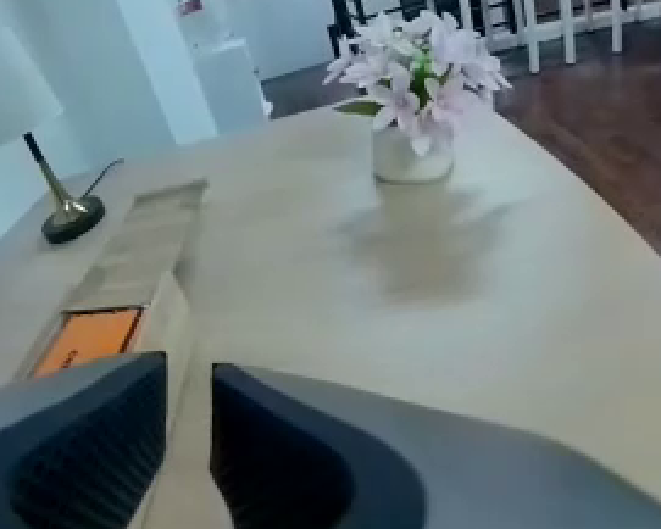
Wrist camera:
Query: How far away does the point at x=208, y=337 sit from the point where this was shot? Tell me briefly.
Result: Approximately 354 mm.
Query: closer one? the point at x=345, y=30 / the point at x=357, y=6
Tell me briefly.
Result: It looks like the point at x=357, y=6 is nearer.
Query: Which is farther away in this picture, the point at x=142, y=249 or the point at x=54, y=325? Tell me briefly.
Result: The point at x=142, y=249 is further.
